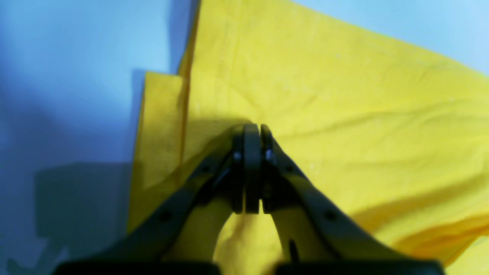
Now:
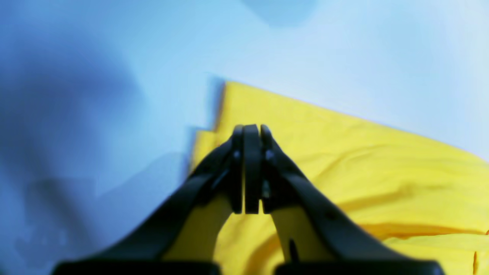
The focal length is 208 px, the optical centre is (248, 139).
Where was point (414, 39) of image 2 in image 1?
out of view
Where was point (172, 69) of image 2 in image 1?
out of view
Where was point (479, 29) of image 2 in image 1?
out of view
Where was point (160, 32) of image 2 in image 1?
out of view
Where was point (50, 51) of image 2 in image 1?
out of view
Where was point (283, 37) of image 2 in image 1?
out of view
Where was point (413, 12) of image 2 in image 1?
out of view
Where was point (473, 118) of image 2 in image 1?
out of view
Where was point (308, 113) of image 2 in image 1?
out of view
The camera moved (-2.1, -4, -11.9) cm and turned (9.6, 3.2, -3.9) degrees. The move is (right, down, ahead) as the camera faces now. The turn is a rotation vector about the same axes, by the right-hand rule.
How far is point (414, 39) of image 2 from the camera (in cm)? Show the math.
Match in image 1: out of view, so can't triangulate
Depth ≈ 26.8 cm
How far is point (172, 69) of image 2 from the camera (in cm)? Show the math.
Match in image 1: out of view, so can't triangulate
Depth ≈ 20.7 cm
